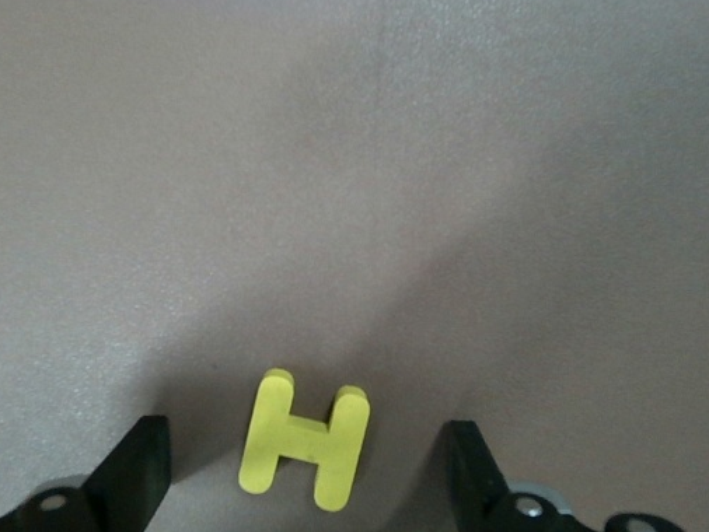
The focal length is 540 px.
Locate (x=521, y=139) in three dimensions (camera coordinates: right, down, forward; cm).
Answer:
(4.4, -3.4, 14.3)

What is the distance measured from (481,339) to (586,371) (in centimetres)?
3.0

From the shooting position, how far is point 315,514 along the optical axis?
5.93 inches

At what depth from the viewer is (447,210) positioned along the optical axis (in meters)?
0.145

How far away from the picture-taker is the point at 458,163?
0.144 meters

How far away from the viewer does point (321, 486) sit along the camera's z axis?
143 mm

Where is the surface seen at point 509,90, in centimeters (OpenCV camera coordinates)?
(4.1, -4.7, 14.2)

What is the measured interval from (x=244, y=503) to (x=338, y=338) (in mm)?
53

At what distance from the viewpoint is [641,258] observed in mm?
146

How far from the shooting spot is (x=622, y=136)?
144 millimetres

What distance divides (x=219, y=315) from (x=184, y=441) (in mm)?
36

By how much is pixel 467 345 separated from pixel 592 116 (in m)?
0.069

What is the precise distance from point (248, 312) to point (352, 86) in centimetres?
6.6

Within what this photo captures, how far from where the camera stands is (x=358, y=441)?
0.141 meters

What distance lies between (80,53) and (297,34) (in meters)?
0.058

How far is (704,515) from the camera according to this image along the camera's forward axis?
0.151m

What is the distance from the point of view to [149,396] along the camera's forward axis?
0.148m

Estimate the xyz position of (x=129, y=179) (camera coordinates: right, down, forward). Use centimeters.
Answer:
(-6.0, -2.3, 14.3)
